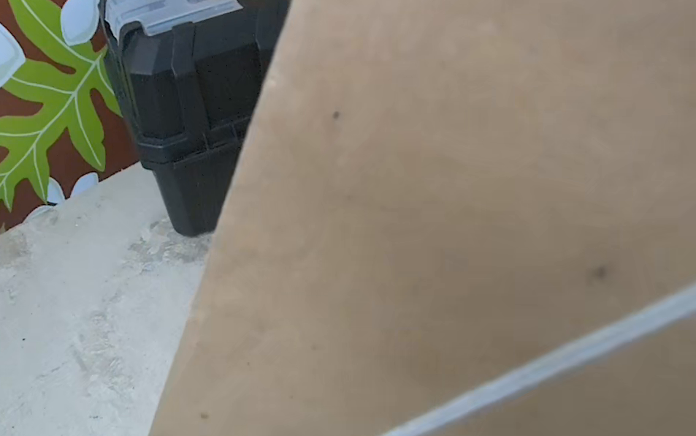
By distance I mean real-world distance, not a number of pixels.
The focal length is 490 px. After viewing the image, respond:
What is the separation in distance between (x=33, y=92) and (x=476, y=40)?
542 mm

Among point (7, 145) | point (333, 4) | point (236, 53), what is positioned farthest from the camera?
point (7, 145)

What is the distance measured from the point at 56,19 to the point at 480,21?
527mm

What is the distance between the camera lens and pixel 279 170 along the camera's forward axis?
0.283 feet

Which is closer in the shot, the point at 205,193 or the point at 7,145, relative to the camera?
the point at 205,193

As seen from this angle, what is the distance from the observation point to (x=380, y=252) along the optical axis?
9.3 cm

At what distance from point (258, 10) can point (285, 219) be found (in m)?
0.34

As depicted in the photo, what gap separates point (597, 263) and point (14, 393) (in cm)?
40.8

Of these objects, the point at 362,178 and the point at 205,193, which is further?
the point at 205,193

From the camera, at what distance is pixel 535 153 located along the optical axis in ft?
0.27

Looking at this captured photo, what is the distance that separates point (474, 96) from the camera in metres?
0.08

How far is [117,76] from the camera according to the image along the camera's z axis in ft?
1.27

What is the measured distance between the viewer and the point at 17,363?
0.35 meters

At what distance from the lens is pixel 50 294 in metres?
0.41

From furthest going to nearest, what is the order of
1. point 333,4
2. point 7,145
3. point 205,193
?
point 7,145, point 205,193, point 333,4

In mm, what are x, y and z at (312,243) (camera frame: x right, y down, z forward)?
(-7, 4, 92)

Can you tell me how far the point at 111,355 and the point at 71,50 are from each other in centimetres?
31.6

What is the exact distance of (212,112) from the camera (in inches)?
15.25

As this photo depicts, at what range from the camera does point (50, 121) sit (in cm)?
49.8

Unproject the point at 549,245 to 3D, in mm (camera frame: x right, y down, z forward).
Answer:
(32, 4, 92)

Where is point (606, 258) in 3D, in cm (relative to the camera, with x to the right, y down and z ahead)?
(3.9, 0.6, 9.1)

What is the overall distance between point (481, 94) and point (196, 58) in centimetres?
32.8

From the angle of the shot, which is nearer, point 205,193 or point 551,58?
point 551,58
